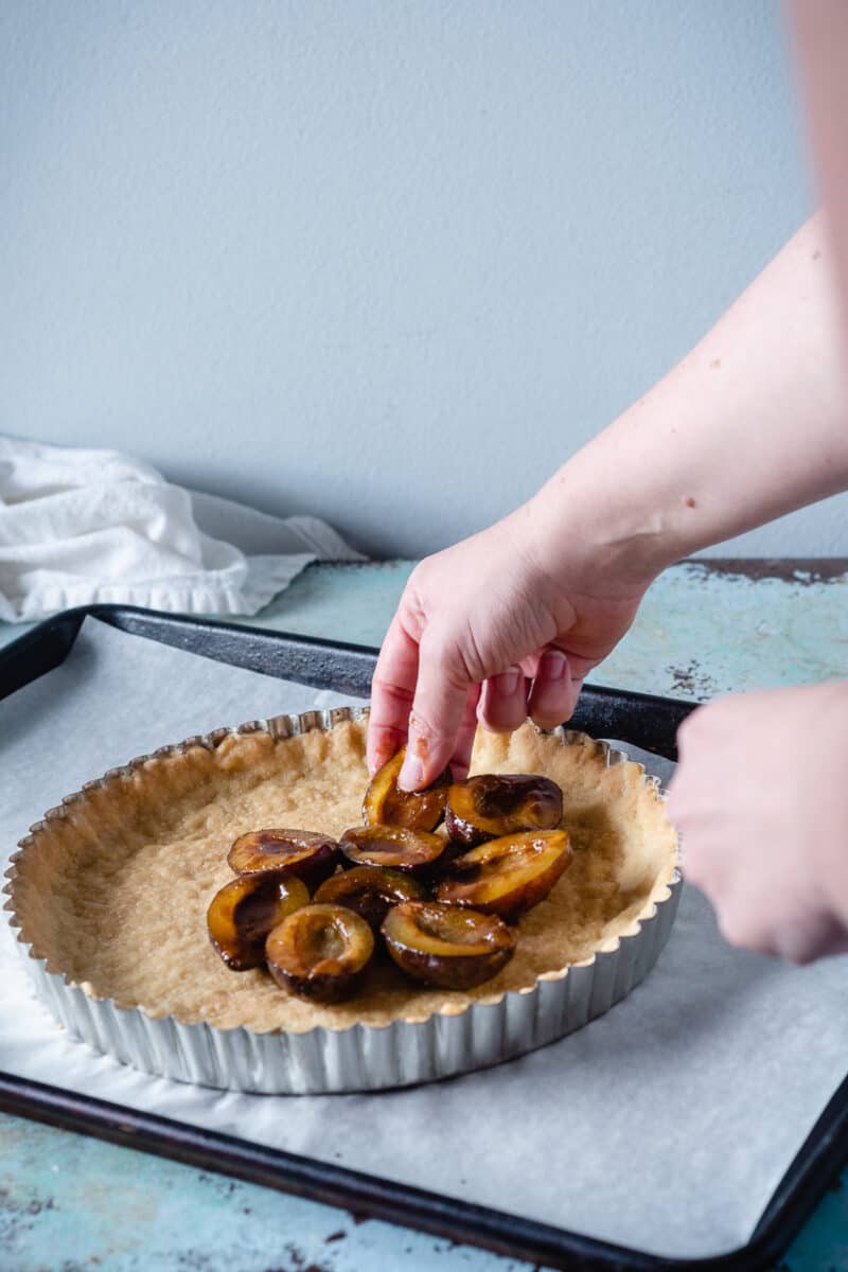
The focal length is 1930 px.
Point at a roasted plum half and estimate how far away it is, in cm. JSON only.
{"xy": [446, 943], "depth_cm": 63.6}
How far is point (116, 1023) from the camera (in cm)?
62.3
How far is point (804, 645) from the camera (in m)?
0.897
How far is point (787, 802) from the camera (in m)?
0.504
